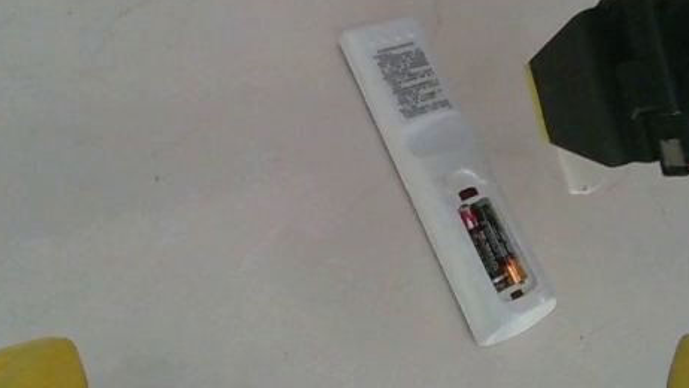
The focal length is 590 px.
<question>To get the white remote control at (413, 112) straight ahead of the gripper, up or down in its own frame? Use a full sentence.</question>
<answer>In the gripper frame, pointing straight at the white remote control at (413, 112) requires the gripper to move down.</answer>
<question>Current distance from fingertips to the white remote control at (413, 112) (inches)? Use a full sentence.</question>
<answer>The distance from the fingertips to the white remote control at (413, 112) is 8.9 inches.</answer>
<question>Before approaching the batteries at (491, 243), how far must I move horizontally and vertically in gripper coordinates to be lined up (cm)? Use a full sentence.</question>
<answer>In the end effector's frame, pointing the fingers straight at the batteries at (491, 243) calls for a shift of 6.1 centimetres right and 10.1 centimetres down.</answer>
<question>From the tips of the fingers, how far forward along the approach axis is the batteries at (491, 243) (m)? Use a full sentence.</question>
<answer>Ignoring sideways offset, the batteries at (491, 243) is ahead of the fingertips along the gripper's axis by 0.179 metres.</answer>
